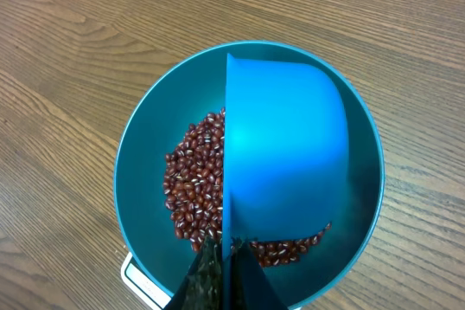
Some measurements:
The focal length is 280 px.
- How long would the small blue scoop be if I held it up to a ruler? Give it in centimetres. No need to be exact. Spell it out.
- seven centimetres
- I'm trying to figure out if the small blue scoop or the bowl at column 186, row 94 is closer to the camera. Which?
- the small blue scoop
- What distance is there between the bowl at column 186, row 94 and the small blue scoop at column 285, row 144? Give it in centimetres. No need to be exact. Spell it out.
- fourteen centimetres
